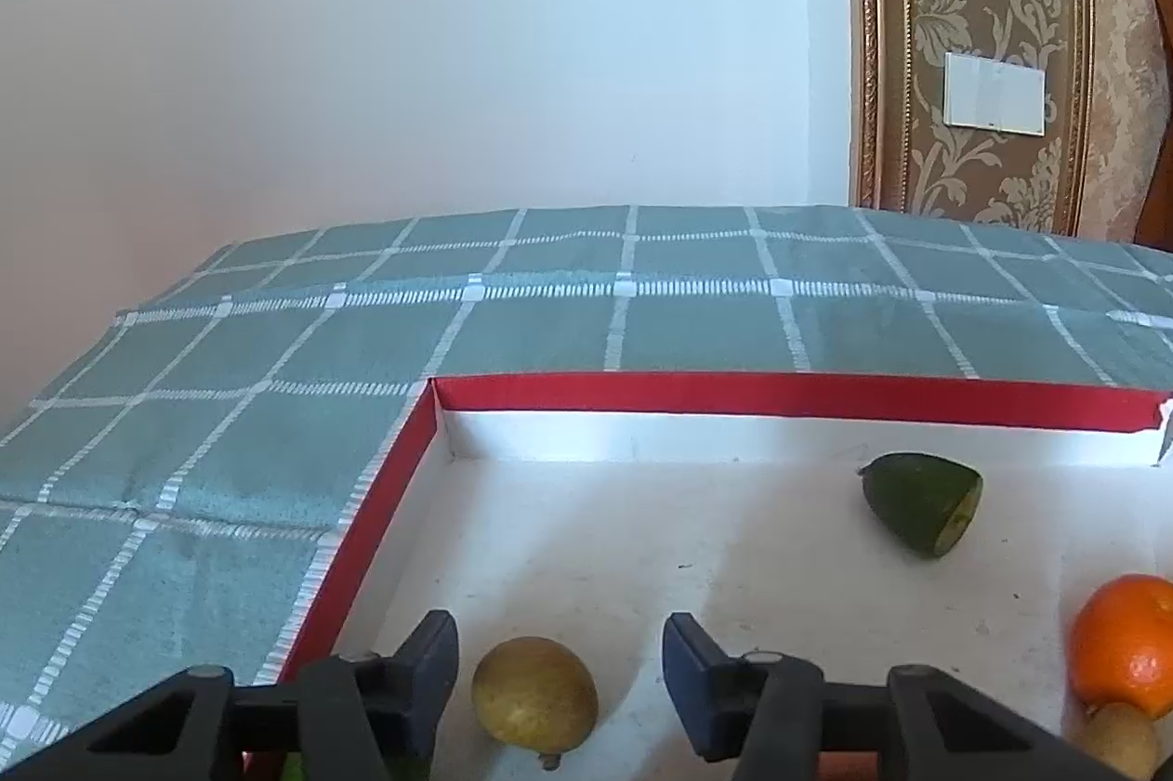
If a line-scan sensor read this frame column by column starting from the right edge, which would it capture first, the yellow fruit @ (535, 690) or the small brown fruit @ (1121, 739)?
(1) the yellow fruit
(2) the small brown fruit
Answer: 2
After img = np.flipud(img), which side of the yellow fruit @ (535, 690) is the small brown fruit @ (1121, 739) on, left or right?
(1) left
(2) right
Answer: 2
